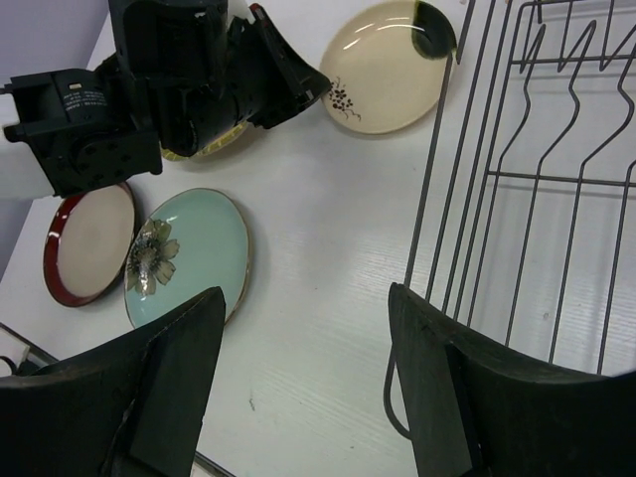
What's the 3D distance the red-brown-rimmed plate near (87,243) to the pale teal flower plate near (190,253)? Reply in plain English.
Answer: Going straight from the red-brown-rimmed plate near (87,243) to the pale teal flower plate near (190,253) covers 21.3cm.
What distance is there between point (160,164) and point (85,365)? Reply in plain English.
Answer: From point (160,164) to point (85,365) it is 24.2cm.
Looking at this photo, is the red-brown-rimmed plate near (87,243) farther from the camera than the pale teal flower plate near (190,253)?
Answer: Yes.
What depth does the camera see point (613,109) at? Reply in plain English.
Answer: The estimated depth of point (613,109) from the camera is 32.6cm.
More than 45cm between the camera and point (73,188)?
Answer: No.
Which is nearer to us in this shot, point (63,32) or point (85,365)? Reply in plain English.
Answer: Between point (63,32) and point (85,365), the lens is nearest to point (85,365).
